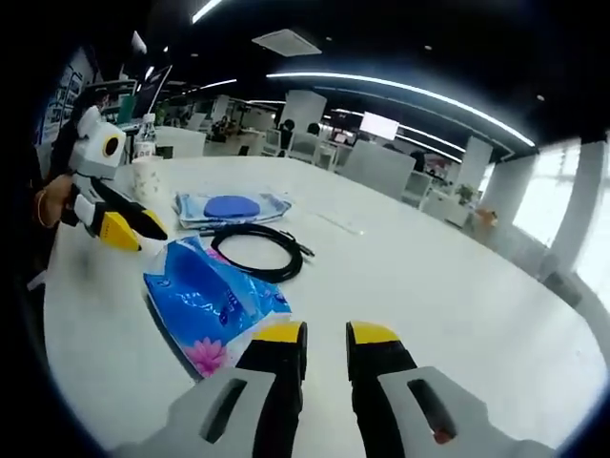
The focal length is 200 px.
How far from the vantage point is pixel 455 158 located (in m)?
4.215

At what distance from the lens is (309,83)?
4.354 meters

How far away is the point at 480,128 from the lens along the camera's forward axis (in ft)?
10.397

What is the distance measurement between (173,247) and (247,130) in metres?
5.471

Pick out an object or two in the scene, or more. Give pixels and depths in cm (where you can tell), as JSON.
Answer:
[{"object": "water bottle", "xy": [146, 128]}, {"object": "cable coil", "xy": [254, 250]}, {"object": "paper cup", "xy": [148, 178]}, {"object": "tissue pack", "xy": [213, 301], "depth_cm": 13.4}]

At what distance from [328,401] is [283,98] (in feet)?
19.150

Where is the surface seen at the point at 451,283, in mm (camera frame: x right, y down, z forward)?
(261, 105, 347)

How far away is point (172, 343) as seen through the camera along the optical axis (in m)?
0.119

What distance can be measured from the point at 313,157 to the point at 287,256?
9.696 feet

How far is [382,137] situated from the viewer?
293.9cm

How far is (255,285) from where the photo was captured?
16.3cm

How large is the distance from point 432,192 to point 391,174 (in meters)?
1.663

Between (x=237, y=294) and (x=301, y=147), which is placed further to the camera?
(x=301, y=147)

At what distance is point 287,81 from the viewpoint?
168.71 inches

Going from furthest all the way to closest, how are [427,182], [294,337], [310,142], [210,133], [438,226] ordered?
1. [210,133]
2. [310,142]
3. [427,182]
4. [438,226]
5. [294,337]

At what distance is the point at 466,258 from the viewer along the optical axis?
0.509 m

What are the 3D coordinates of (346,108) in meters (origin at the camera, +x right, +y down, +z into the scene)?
(0.593, -3.318, 4.651)

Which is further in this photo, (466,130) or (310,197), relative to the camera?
(466,130)
